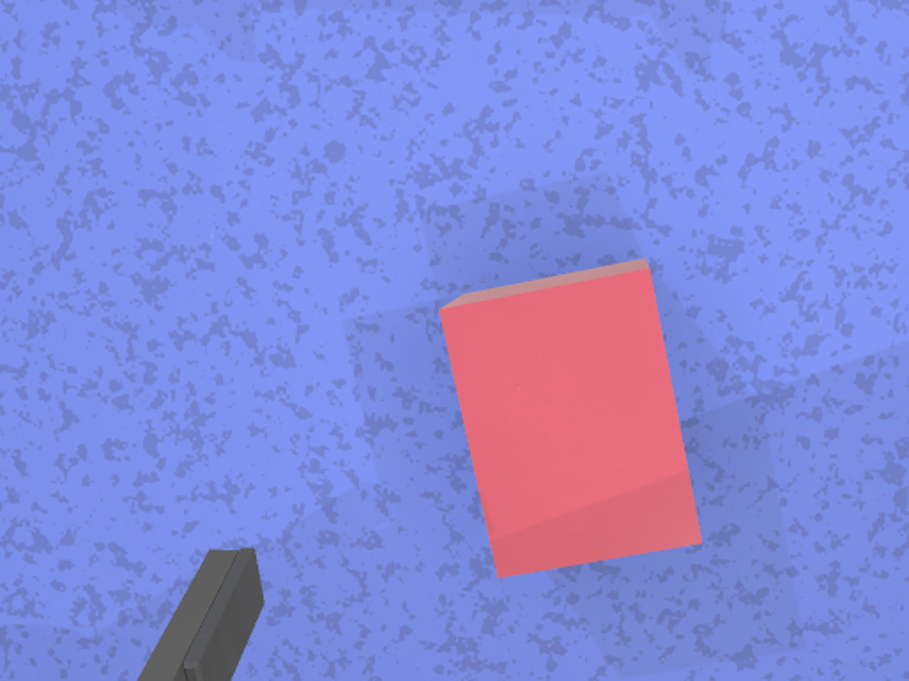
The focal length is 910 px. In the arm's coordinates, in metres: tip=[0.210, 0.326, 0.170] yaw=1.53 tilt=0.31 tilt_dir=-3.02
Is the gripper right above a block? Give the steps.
Block: at (572, 418)
Spot straight below the gripper: (630, 407)
Offset right in the image ≈ -0.014 m
Offset up in the image ≈ -0.003 m
Image right, in the arm's axes = (cos(yaw), sin(yaw)) = (cos(1.53), sin(1.53)) = (0.041, 0.999)
Image up, in the arm's axes = (-sin(yaw), cos(yaw)) = (-0.999, 0.041)
Move = offset right × image right + offset up × image up = -0.014 × (0.041, 0.999) + (-0.003) × (-0.999, 0.041) = (0.002, -0.014) m
Goal = tip + move = (0.210, 0.326) + (0.002, -0.014) = (0.212, 0.312) m
Length of the move = √(0.002² + (-0.014)²) = 0.014 m
Lined up (within 0.02 m)? 0.014 < 0.02, so yes
